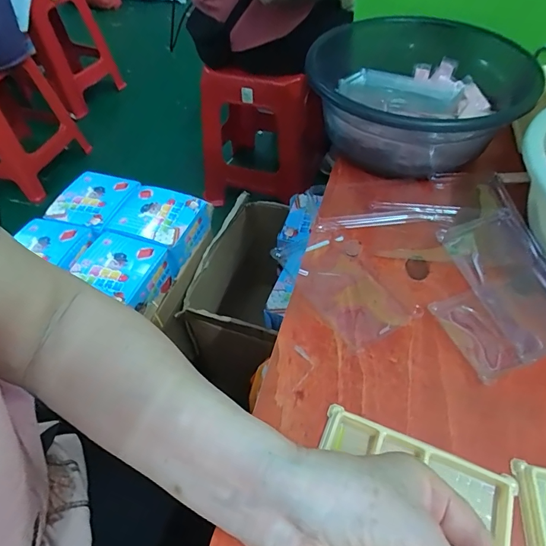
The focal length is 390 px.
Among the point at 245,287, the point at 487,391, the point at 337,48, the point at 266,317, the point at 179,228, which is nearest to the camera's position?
the point at 487,391

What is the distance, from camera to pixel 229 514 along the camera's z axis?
20.5 centimetres

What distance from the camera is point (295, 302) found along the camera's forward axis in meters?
0.380

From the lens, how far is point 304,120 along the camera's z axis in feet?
3.864

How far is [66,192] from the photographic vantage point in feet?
2.882

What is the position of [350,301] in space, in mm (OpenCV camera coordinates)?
(77, 29, 391)

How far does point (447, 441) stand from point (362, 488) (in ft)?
0.491

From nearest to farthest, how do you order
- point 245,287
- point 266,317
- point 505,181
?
point 505,181, point 266,317, point 245,287

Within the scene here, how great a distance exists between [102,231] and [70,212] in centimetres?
10.8

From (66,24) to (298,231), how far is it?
1.852 metres

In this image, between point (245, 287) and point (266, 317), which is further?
point (245, 287)

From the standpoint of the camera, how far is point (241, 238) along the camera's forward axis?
1042 millimetres

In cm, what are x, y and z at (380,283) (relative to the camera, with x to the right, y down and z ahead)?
(10.9, 1.1, 39.8)

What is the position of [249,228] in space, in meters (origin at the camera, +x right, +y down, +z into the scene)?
(-0.062, -0.116, 1.042)

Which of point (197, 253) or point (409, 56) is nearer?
point (409, 56)

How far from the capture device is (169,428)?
22.5cm

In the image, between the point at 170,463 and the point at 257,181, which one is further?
the point at 257,181

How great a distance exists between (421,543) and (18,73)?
2.345 m

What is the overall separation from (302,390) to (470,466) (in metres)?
0.133

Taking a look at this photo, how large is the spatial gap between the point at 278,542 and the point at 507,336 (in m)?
0.282

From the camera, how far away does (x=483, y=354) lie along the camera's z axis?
13.93 inches

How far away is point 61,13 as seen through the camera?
1.865 meters

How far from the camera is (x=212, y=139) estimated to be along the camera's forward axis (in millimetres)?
1278
